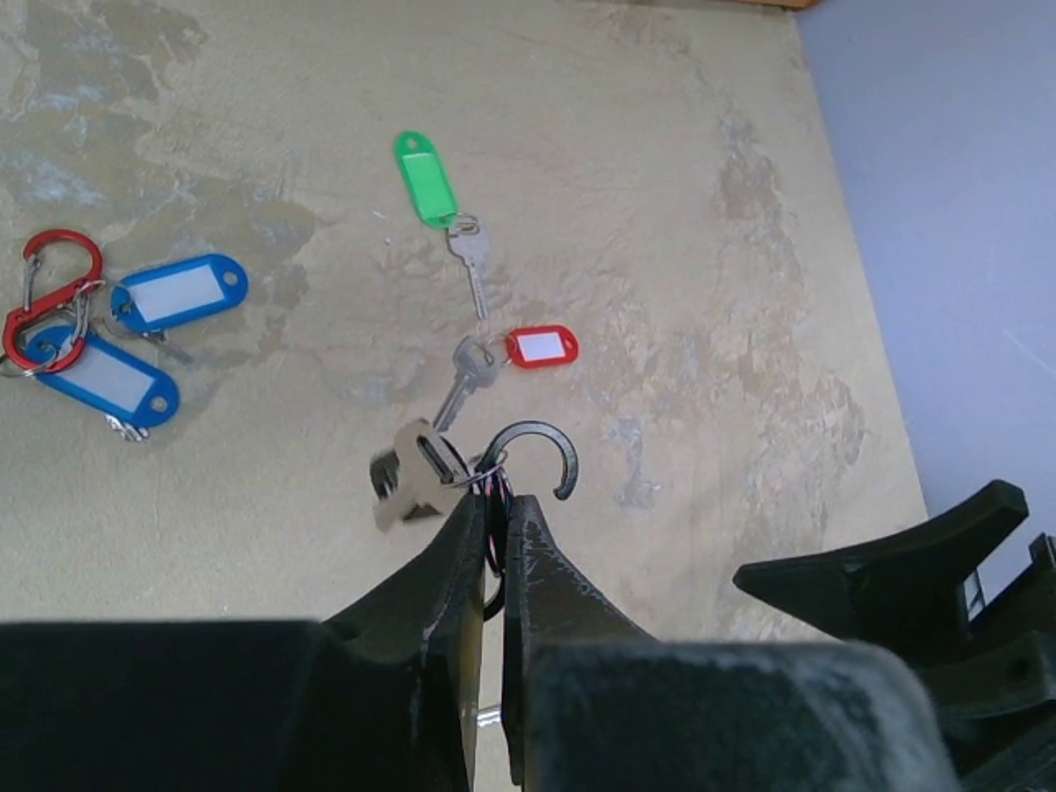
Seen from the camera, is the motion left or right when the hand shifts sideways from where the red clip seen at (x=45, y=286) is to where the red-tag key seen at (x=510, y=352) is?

right

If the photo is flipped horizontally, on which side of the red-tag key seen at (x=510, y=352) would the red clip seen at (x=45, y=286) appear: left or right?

right

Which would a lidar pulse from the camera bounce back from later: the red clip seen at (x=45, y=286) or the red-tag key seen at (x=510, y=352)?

the red-tag key

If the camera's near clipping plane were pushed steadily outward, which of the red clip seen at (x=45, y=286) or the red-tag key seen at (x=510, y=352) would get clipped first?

the red clip

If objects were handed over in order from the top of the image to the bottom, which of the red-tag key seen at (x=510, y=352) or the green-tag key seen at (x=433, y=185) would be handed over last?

the red-tag key

